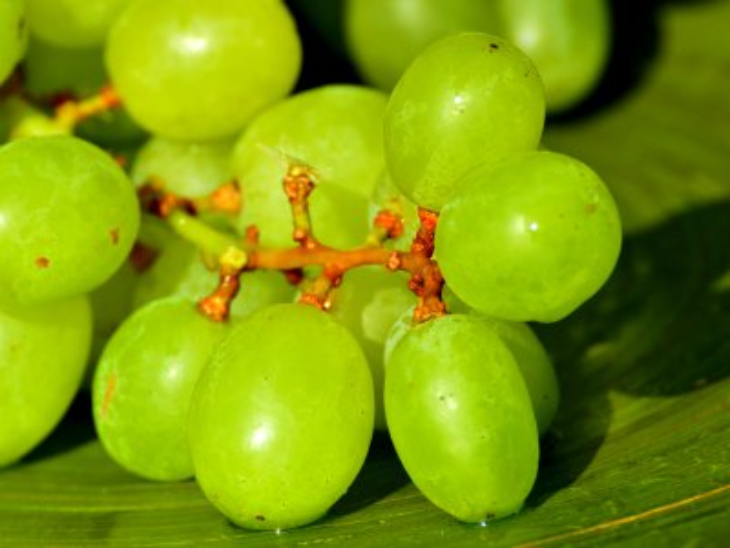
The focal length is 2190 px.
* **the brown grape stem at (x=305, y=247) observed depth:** 23 centimeters.
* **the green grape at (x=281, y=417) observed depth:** 22 centimeters.
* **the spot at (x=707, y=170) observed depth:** 33 centimeters.
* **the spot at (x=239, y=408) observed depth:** 22 centimeters.
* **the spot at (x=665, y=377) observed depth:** 27 centimeters.
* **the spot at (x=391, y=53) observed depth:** 32 centimeters.
